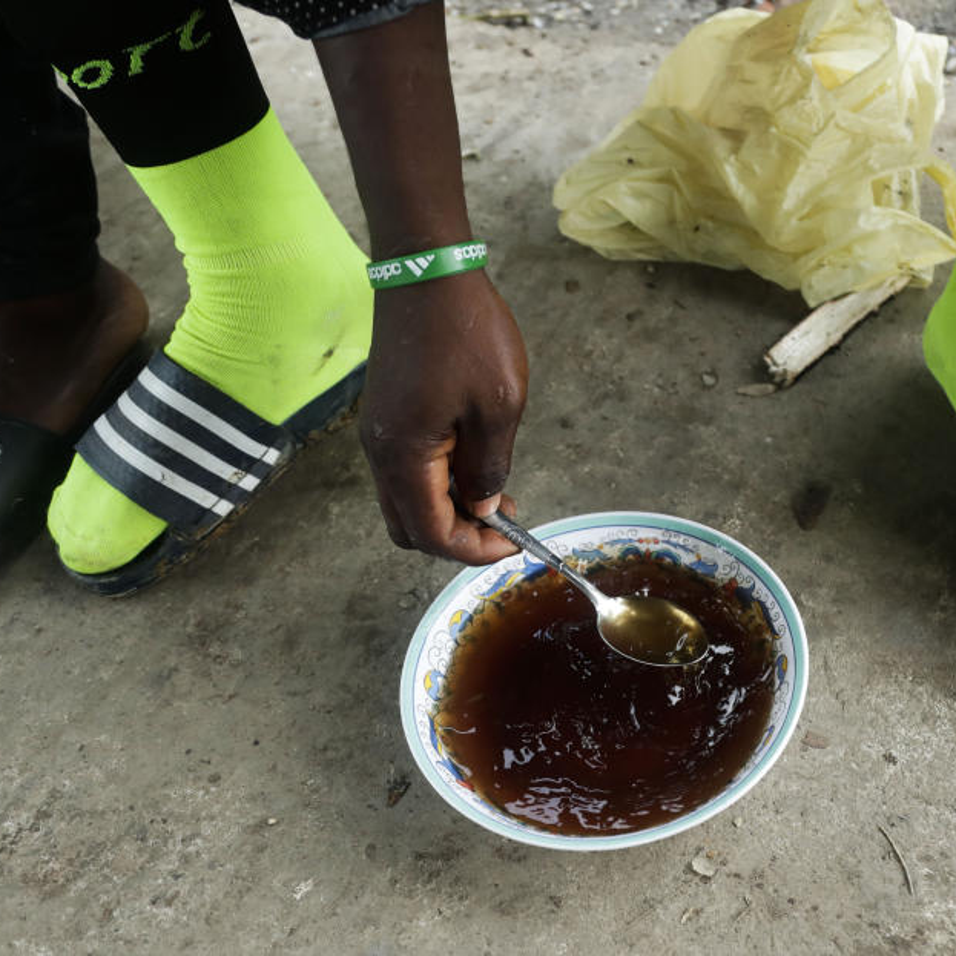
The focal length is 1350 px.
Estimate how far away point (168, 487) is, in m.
0.728
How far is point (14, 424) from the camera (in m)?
0.771
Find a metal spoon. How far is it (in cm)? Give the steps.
Pixel: (623, 616)
Edges: (482, 517), (697, 662)
Apparent size = sqrt((697 - 482)^2 + (662 - 517)^2) = 259 px
Physical size: about 12.4 cm
Depth = focal length * physical size / apparent size = 1350 * 12.4 / 259 = 64.6 cm
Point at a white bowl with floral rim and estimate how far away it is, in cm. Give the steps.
Pixel: (591, 551)
Edges: (404, 714), (794, 600)
Apparent size = sqrt((794 - 404)^2 + (714 - 600)^2) = 406 px
Physical size: about 19.3 cm
Depth = focal length * physical size / apparent size = 1350 * 19.3 / 406 = 64.2 cm
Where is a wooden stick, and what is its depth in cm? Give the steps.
Pixel: (824, 330)
Edges: (769, 370), (907, 276)
Apparent size = sqrt((907 - 769)^2 + (370 - 276)^2) = 167 px
Physical size: about 10.5 cm
Depth = focal length * physical size / apparent size = 1350 * 10.5 / 167 = 84.9 cm
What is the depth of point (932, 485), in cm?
77.5
